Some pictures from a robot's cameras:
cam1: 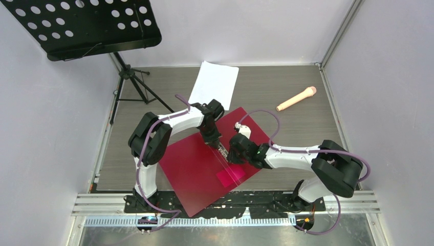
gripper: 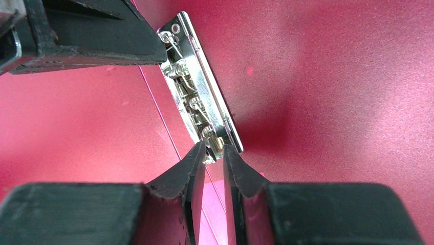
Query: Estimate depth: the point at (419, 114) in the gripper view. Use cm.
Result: 11.0 cm.
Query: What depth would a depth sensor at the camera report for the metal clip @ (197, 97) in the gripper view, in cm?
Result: 15.3 cm.
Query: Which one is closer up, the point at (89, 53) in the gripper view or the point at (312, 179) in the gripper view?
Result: The point at (89, 53) in the gripper view.
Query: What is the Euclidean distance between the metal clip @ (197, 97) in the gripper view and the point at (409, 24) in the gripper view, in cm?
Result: 11.9 cm.
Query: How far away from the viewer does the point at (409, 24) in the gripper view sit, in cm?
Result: 10.2 cm.
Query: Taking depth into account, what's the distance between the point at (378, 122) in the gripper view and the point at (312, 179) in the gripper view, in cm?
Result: 5.0 cm.
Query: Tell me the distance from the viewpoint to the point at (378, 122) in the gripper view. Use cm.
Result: 11.7 cm.
